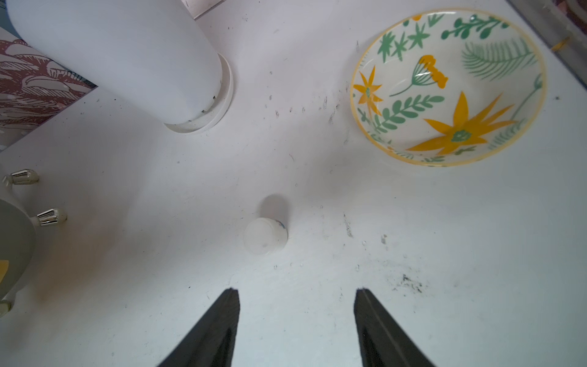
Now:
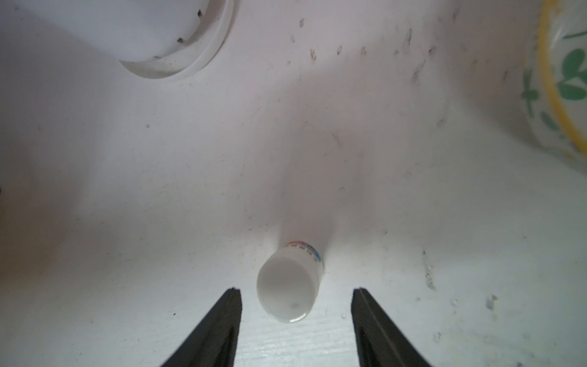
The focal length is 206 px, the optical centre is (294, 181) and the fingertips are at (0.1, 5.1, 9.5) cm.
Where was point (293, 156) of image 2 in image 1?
[267, 169]
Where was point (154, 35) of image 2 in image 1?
[188, 107]
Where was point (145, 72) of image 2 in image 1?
[179, 129]
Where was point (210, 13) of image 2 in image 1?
[219, 96]
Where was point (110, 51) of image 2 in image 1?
[164, 119]
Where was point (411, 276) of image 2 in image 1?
[338, 231]
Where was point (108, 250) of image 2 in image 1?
[144, 248]
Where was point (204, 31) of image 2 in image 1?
[216, 105]
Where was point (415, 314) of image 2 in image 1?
[343, 255]
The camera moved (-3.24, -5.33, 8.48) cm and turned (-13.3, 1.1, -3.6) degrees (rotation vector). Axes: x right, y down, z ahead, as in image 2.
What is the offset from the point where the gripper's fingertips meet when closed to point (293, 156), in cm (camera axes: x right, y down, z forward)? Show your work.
Match in image 1: (267, 169)
Lens distortion: small
Corrected for the turn = (267, 169) rotated by (13.3, -1.1, 3.6) degrees = (264, 117)
Disparity in y = 117 - 156 = -39 px
Pixels from centre = 117 - 181 = -64 px
Depth = (focal length × move down - pixels from centre × move ahead) / disparity = (206 × (-5.33) - (-64) × 8.48) / (-39) = (-1097.98 - (-542.72)) / (-39) = -555.26 / (-39) = 14.2 cm
Right of the camera = (x - centre x) × depth / focal length = (293 - 294) × 14.2 / 206 = -0.1 cm
Down from the camera = (y - centre y) × depth / focal length = (156 - 181) × 14.2 / 206 = -1.7 cm
From the fingertips = (right, down, depth) - fingertips = (-0.1, -1.7, 14.2) - (0.1, 5.1, 9.5) = (-0.2, -6.8, 4.7) cm
Would closing now pinch that exact spot? no
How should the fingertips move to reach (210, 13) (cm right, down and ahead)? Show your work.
Match in image 1: (219, 96)
Lens distortion: small, but non-square pixels can throw off triangulation
Depth by eye ≈ 13.9 cm
Right of the camera ≈ -5.7 cm
Down from the camera ≈ -10.6 cm
From the fingertips = (right, down, depth) - fingertips = (-5.7, -10.6, 13.9) - (0.1, 5.1, 9.5) = (-5.8, -15.7, 4.4) cm
Would closing now pinch that exact spot? no
